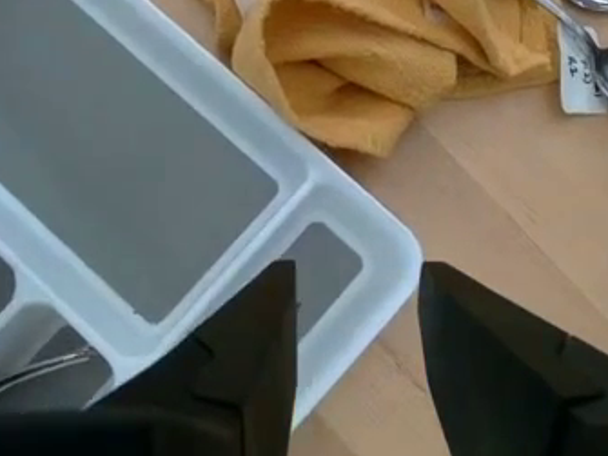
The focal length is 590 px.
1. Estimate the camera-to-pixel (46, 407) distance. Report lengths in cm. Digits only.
28
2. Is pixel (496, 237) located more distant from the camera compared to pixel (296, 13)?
Yes.
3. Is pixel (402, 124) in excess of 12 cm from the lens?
Yes.
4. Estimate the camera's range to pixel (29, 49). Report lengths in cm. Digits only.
31
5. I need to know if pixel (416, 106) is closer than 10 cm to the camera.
No.
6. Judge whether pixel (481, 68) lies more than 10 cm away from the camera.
Yes.
